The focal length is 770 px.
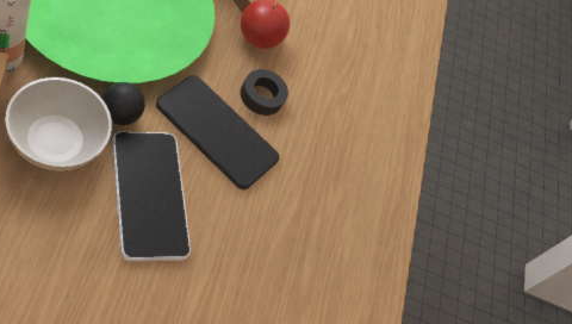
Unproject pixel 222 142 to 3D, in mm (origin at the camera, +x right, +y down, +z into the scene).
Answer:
(-75, -23, 910)

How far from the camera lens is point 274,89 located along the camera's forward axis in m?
0.977

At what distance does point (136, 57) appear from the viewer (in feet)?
3.043

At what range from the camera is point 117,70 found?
2.942 feet

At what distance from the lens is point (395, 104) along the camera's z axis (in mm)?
1052

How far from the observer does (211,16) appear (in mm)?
982

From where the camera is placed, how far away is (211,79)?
0.961 metres

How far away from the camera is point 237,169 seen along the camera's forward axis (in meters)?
0.898

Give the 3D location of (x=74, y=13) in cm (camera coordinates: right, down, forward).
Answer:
(-26.2, -18.4, 93.0)

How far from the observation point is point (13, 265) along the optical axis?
2.474 feet

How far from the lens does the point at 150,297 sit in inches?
31.17
